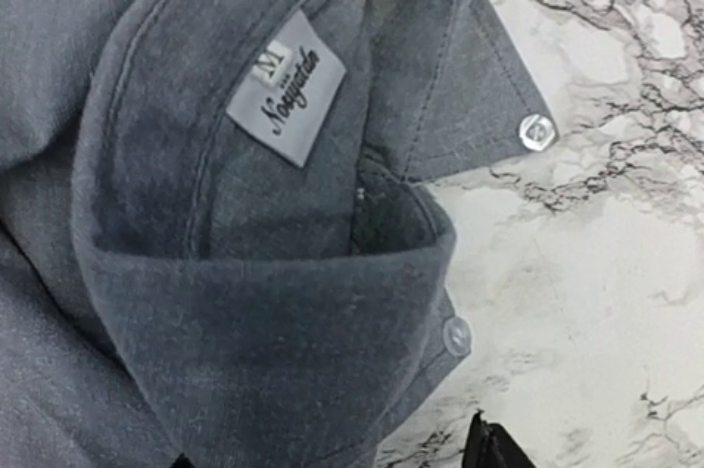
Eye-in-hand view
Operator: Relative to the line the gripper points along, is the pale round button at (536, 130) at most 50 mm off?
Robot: No.
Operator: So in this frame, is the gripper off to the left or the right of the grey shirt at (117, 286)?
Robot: Right.
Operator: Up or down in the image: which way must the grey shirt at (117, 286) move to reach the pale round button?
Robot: Up.
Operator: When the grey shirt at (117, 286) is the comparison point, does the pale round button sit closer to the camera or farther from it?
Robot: Farther.
